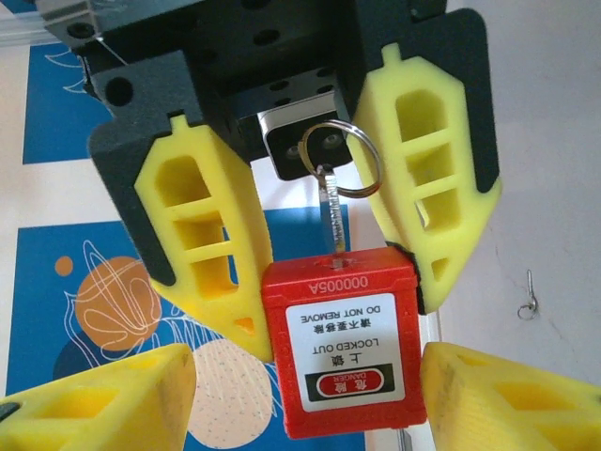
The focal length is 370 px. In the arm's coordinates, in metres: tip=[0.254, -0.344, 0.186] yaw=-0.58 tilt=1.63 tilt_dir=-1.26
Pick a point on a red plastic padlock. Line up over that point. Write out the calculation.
Red plastic padlock: at (343, 347)
Where the gripper would land: (308, 362)
Gap right in the picture ≈ -0.001 m
Gap up in the picture ≈ -0.004 m
Picture right, in the arm's axes = (cos(yaw), sin(yaw)) = (cos(-0.58), sin(-0.58)) = (0.836, -0.548)
Picture up, in the arm's axes = (-sin(yaw), cos(yaw)) = (0.548, 0.836)
Move = gap right × picture right + gap up × picture up = -0.001 × (0.836, -0.548) + (-0.004) × (0.548, 0.836) = (-0.003, -0.003) m
Target = tip + move = (0.254, -0.344) + (-0.003, -0.003) = (0.251, -0.347) m
Distance to move = √((-0.003)² + (-0.003)²) = 0.004 m
Lined up already (within 0.02 m)? 0.004 < 0.02, so yes
